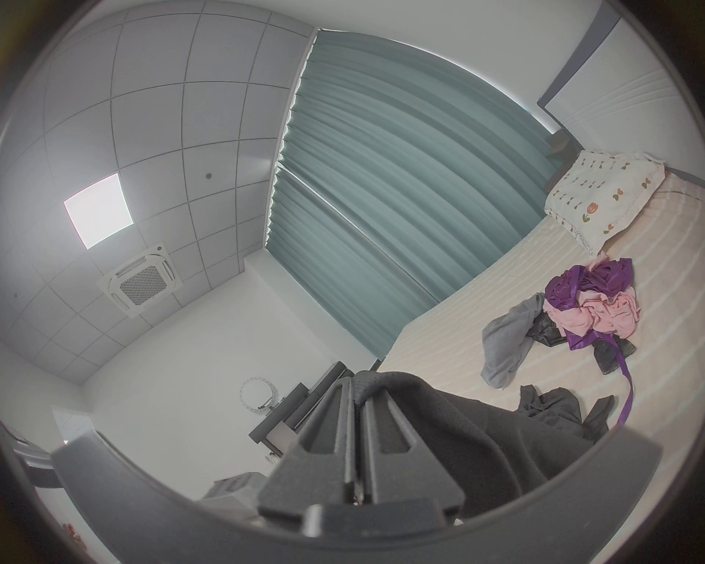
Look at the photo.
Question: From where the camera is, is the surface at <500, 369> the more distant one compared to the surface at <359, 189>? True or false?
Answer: False.

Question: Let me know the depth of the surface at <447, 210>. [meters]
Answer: 1.4 m.

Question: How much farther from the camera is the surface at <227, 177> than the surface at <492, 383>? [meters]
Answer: 1.3 m.

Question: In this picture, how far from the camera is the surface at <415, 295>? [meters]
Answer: 2.0 m.

